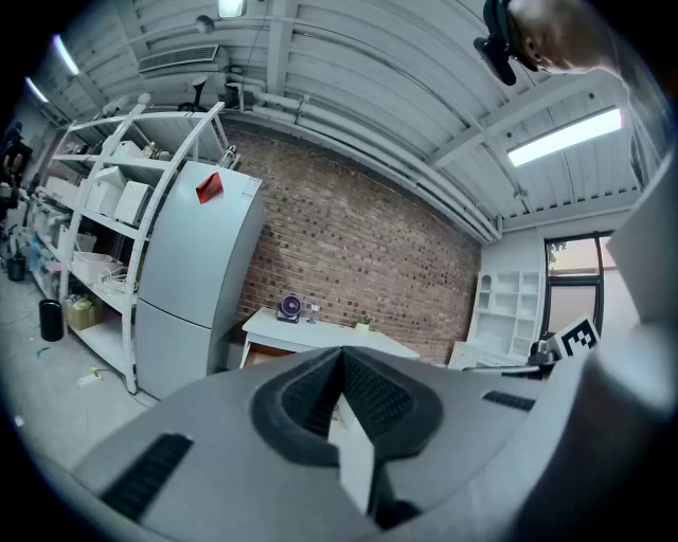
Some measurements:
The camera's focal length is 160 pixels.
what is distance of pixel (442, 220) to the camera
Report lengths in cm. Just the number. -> 203.3
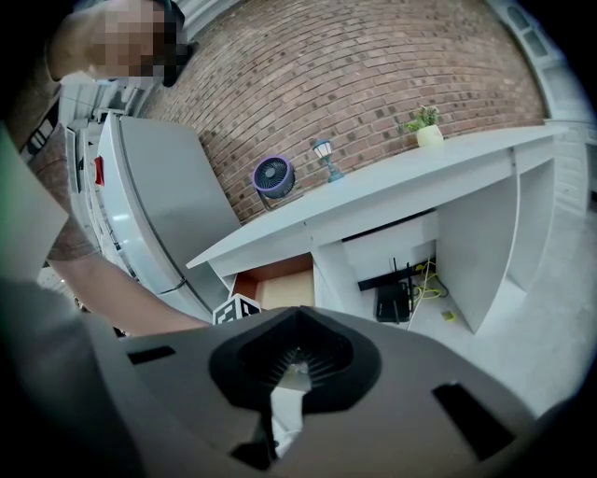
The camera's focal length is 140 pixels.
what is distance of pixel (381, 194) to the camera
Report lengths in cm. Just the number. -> 20.2
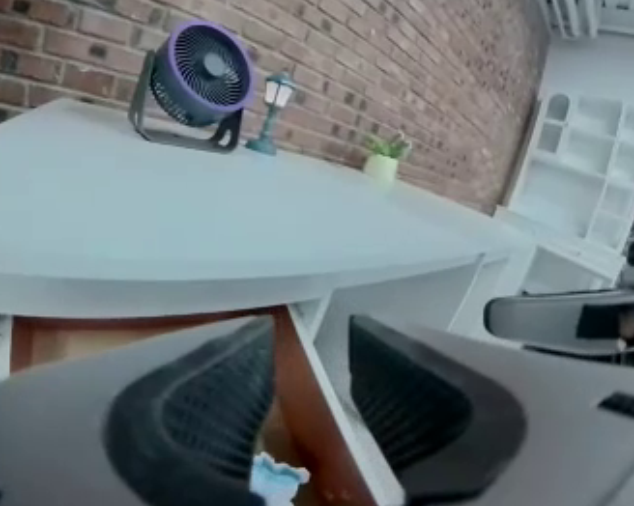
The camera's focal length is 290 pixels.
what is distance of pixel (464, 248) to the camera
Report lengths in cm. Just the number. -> 39.8
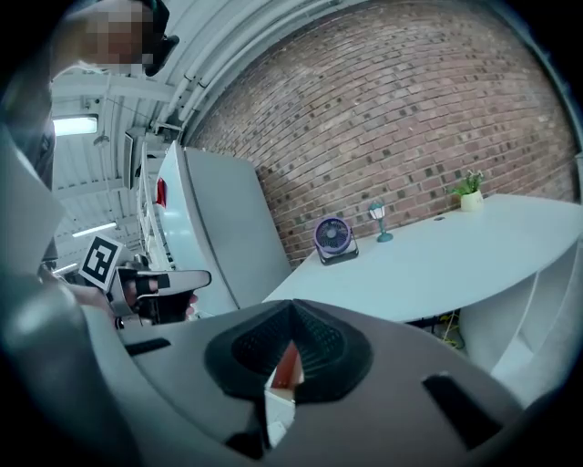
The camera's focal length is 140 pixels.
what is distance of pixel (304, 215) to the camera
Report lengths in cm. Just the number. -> 89.0
